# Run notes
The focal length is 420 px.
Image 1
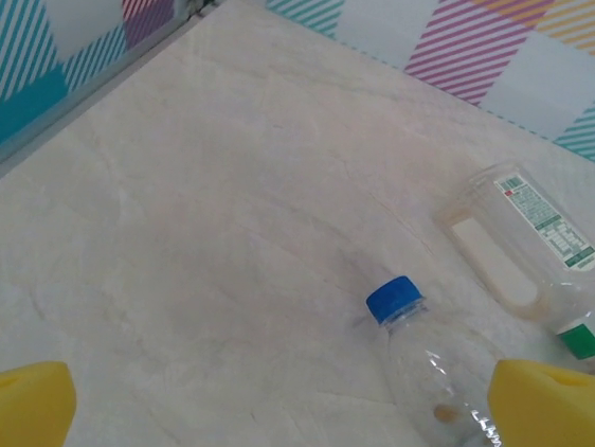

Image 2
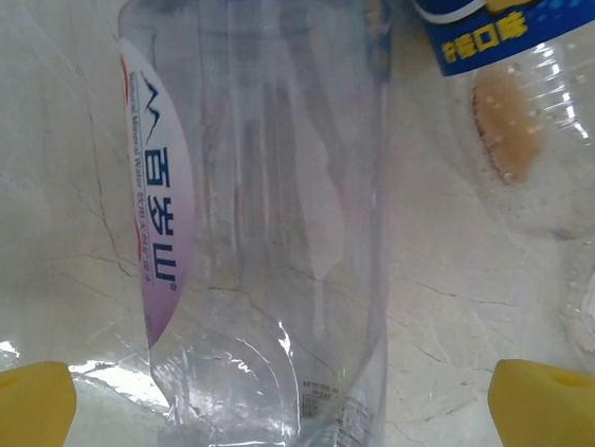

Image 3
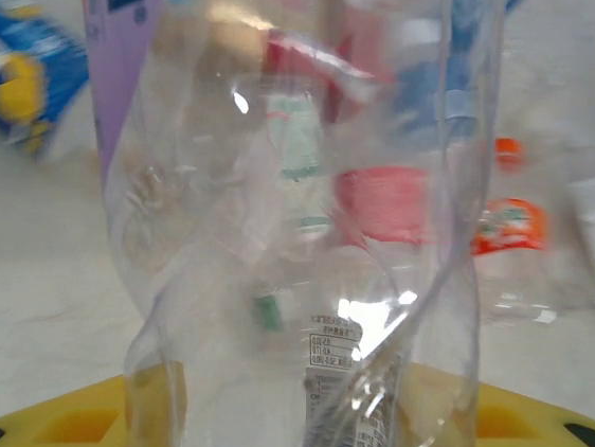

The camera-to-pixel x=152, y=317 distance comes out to 22 centimetres.
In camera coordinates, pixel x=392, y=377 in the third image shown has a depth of 8 centimetres.
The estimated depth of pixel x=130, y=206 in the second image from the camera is 11 centimetres.
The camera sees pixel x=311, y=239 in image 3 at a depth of 23 centimetres.
